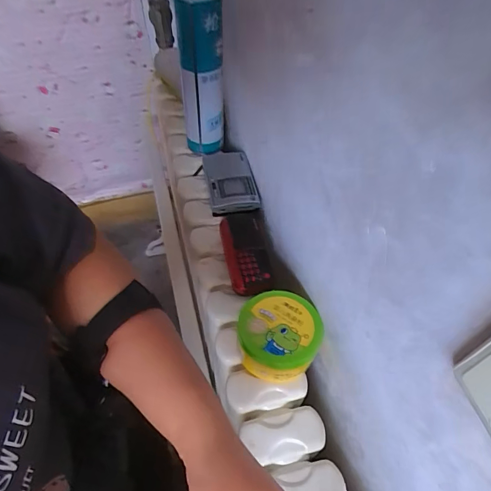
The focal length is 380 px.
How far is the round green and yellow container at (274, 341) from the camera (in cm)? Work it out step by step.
Edge pixels: (279, 290), (279, 381)
Real size: about 10.7 cm
Size in the image = 381 - 290 = 91 px
Distance = focal length * real size / size in the image = 380 * 10.7 / 91 = 44.7 cm
